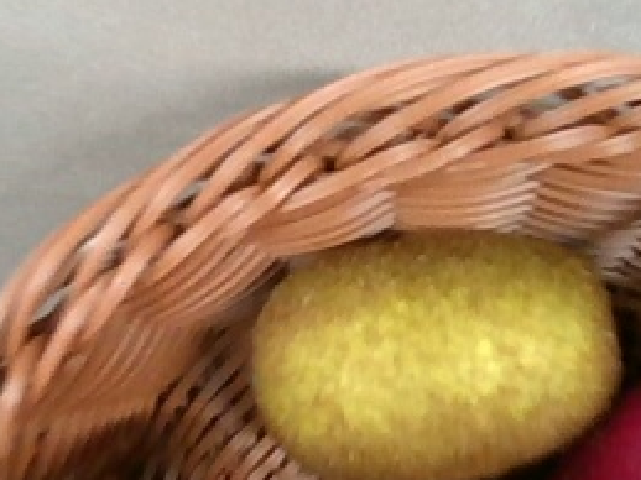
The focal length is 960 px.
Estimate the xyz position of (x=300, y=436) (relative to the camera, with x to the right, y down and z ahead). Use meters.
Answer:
(-0.004, 0.035, 0.166)

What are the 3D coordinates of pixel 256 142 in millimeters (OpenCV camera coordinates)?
(-10, -15, 152)

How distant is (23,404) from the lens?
0.16 metres

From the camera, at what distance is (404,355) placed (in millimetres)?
158

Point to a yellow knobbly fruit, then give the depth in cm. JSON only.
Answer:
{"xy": [436, 357], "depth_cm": 15.7}

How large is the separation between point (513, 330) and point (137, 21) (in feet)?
0.36

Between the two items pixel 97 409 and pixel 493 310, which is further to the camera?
pixel 97 409

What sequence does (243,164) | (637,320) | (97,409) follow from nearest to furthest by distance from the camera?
1. (243,164)
2. (97,409)
3. (637,320)

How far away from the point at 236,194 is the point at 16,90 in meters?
0.09

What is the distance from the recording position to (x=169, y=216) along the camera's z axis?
0.16 m

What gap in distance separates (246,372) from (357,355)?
0.06 m

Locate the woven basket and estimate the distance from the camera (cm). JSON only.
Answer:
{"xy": [120, 270], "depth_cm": 15.3}

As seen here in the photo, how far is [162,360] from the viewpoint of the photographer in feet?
0.64

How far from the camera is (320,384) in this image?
161 millimetres

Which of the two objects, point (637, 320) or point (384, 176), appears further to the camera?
point (637, 320)

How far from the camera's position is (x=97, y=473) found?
0.666 feet

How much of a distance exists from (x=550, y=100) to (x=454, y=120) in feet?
0.05

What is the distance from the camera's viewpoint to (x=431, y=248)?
16.8cm

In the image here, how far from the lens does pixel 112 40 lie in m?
0.21
